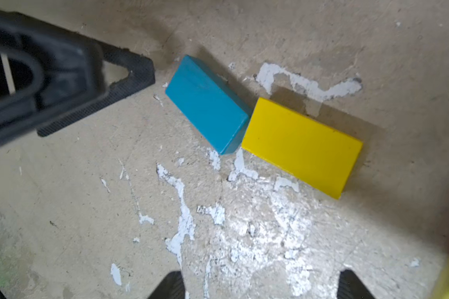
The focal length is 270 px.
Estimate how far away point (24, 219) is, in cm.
28.2
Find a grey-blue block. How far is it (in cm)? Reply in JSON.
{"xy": [198, 92], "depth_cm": 16.7}
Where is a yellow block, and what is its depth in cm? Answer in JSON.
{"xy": [305, 147], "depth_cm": 13.9}
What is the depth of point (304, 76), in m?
0.15
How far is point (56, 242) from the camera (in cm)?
25.8
